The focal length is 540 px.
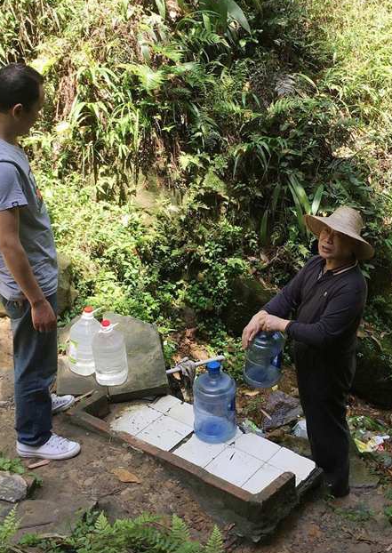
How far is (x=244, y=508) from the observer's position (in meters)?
3.18

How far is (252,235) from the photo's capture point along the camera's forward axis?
19.8 feet

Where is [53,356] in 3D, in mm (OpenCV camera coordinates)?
(-852, 476, 3265)

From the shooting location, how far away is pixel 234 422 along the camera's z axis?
377 centimetres

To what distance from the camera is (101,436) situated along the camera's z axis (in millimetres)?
3714

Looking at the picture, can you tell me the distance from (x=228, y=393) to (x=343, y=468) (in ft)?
2.95

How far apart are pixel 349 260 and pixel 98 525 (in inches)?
77.9

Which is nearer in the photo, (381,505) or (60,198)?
(381,505)

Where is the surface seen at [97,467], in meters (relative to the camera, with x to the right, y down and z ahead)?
(-0.63, 1.21, 3.47)

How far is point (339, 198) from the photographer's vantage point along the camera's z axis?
589 cm

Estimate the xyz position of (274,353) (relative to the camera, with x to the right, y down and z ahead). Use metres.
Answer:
(0.62, 0.60, 4.29)

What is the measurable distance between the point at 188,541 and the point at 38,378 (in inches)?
51.3

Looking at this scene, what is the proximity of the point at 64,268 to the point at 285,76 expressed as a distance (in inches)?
143

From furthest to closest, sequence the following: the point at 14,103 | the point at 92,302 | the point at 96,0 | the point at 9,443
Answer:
the point at 96,0 → the point at 92,302 → the point at 9,443 → the point at 14,103

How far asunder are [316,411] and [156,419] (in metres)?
1.14

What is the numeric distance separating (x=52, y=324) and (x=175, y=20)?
4699mm

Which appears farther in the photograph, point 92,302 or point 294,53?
point 294,53

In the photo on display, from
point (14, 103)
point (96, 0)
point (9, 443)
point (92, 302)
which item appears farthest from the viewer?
point (96, 0)

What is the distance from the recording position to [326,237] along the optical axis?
3.16 meters

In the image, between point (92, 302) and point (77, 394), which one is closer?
point (77, 394)

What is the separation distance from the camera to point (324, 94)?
21.3 ft

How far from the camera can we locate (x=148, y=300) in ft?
17.6

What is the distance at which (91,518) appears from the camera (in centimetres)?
286
